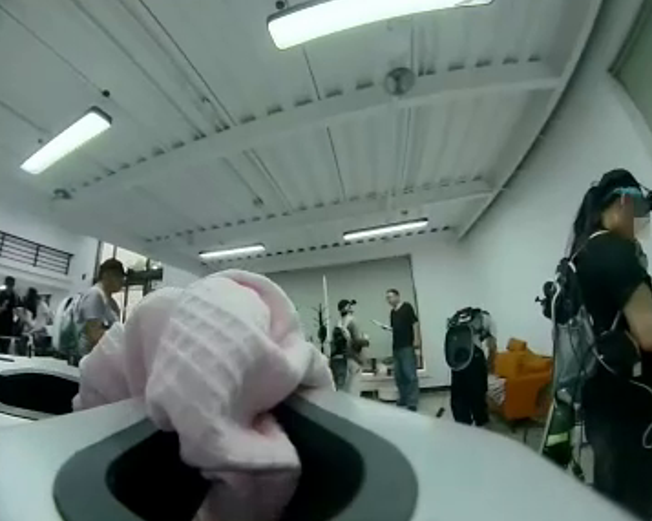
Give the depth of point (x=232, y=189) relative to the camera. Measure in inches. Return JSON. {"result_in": 120.5}
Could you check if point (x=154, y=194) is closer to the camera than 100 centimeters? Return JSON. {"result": false}
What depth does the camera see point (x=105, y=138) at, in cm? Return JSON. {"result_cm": 177.5}
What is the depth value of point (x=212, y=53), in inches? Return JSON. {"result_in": 54.8}
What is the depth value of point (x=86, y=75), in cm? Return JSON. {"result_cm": 117.6}
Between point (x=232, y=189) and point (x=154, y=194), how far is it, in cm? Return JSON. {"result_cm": 100.2}
